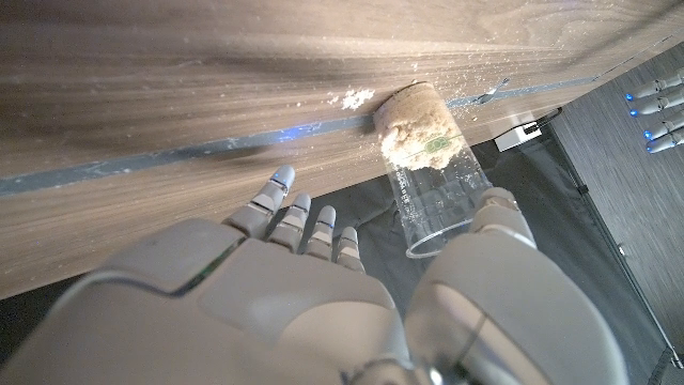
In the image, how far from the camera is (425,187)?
19.8 cm

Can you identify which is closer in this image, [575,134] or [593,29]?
[593,29]

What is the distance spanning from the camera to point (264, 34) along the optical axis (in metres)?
0.101

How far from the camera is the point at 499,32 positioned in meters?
0.177

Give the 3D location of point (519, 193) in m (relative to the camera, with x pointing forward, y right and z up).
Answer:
(0.749, 0.548, 0.023)

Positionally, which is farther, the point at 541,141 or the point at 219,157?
the point at 541,141

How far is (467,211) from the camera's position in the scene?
0.183 meters

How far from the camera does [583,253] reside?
78.5cm

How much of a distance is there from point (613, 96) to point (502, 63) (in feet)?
6.320

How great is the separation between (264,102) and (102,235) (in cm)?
22.2

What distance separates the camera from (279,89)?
136 millimetres

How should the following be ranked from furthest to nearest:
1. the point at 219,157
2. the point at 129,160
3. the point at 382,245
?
the point at 382,245
the point at 219,157
the point at 129,160

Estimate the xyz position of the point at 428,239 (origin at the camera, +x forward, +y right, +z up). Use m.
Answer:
(0.195, 0.067, -0.029)

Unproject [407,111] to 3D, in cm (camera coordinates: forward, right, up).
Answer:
(19.4, 5.0, 6.7)

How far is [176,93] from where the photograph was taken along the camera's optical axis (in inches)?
4.35

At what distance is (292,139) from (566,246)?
3.149 ft

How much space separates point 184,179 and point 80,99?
99 millimetres

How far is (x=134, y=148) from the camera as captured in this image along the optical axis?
0.133 meters

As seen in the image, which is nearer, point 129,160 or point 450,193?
point 129,160

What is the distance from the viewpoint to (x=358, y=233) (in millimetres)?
498

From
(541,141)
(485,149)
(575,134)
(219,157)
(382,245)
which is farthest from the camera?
(575,134)

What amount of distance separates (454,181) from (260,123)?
0.496 feet

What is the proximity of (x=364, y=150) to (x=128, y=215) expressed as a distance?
253 mm
